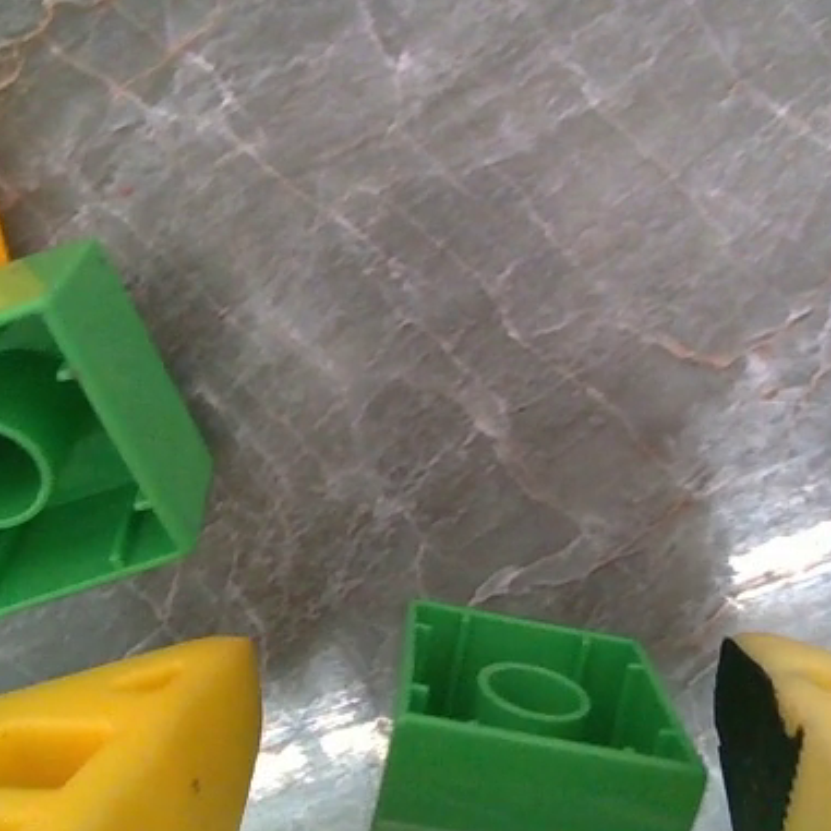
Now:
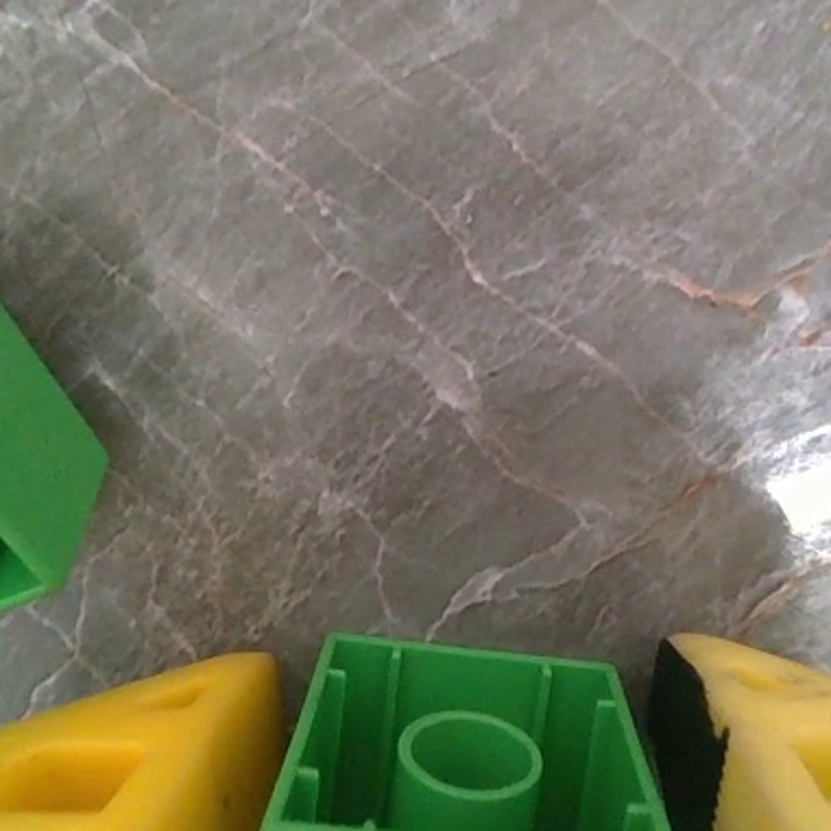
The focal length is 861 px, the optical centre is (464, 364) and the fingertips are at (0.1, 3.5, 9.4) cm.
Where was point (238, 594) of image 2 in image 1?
[303, 579]
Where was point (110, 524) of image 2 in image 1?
[206, 515]
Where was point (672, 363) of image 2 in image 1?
[662, 408]
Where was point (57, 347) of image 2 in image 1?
[173, 370]
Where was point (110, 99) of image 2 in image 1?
[233, 178]
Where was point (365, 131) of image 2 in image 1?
[432, 215]
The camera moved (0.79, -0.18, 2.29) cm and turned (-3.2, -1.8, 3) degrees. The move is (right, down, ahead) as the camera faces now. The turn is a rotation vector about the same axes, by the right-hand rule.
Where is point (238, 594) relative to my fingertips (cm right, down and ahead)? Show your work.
Same point in image 1: (303, 579)
Lens distortion: small
Corrected for the turn = (303, 579) rotated by (3.2, 1.8, -3) degrees = (343, 535)
Shift in x = 343 − 238 = 105 px
Pixels from centre = 343 − 464 = -121 px
Depth = (focal length × move right − pixels from centre × move ahead) / shift = (861 × 0.79 − (-121) × 2.29) / 105 = (680.19 − (-277.09)) / 105 = 957.28 / 105 = 9.1 cm
Right of the camera = (x − centre x) × depth / focal length = (238 − 464) × 9.1 / 861 = -2.4 cm
Down from the camera = (y − centre y) × depth / focal length = (594 − 364) × 9.1 / 861 = 2.4 cm
Offset = (right, down, depth) − fingertips = (-2.4, 2.4, 9.1) − (0.1, 3.5, 9.4) = (-2.5, -1.1, -0.3) cm
Between the fingers? maybe
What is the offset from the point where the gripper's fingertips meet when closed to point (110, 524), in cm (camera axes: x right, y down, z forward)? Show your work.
Same point in image 1: (206, 515)
Lens distortion: small
Corrected for the turn = (206, 515) rotated by (3.2, 1.8, -3) degrees = (244, 477)
Shift in x = 244 − 110 = 134 px
Pixels from centre = 244 − 464 = -220 px
Depth = (focal length × move right − pixels from centre × move ahead) / shift = (861 × 0.79 − (-220) × 2.29) / 134 = (680.19 − (-503.8)) / 134 = 1183.99 / 134 = 8.8 cm
Right of the camera = (x − centre x) × depth / focal length = (110 − 464) × 8.8 / 861 = -3.6 cm
Down from the camera = (y − centre y) × depth / focal length = (524 − 364) × 8.8 / 861 = 1.6 cm
Offset = (right, down, depth) − fingertips = (-3.6, 1.6, 8.8) − (0.1, 3.5, 9.4) = (-3.7, -1.9, -0.6) cm
Between the fingers? no
